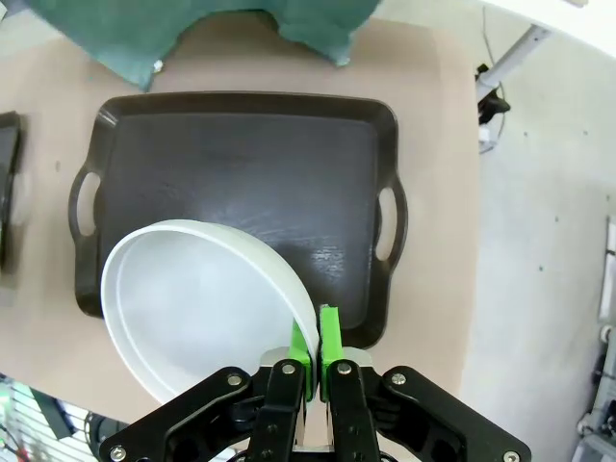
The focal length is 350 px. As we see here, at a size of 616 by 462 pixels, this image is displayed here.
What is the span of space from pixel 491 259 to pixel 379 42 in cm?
116.3

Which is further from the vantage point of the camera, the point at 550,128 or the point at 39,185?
the point at 550,128

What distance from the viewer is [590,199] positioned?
131.9cm

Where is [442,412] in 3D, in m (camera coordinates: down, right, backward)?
(0.049, 0.036, -0.085)

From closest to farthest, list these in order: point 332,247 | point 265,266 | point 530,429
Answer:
1. point 265,266
2. point 332,247
3. point 530,429

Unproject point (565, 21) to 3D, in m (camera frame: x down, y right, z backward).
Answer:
(-0.405, 0.472, -0.434)

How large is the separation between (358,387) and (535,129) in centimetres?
168.6

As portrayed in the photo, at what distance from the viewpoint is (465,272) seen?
405mm

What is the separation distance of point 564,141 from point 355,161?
5.017ft

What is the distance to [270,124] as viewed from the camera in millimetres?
406

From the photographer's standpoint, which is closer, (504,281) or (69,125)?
(69,125)

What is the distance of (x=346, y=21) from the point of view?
0.345 meters

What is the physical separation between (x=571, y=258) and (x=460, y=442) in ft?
5.570

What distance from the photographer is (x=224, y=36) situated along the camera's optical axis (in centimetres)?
41.8

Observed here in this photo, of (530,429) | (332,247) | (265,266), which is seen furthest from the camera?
(530,429)

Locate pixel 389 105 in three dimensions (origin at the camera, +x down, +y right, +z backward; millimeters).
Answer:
(-168, 96, -412)

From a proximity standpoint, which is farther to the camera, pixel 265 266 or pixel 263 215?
pixel 263 215

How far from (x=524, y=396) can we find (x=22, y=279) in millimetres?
1802

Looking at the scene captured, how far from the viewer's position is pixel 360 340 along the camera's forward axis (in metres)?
0.381

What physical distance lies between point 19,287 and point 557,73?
2.165 metres

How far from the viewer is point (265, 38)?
418 millimetres

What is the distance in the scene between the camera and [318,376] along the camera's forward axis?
0.123 metres

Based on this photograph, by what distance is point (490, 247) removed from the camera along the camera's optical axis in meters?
1.318
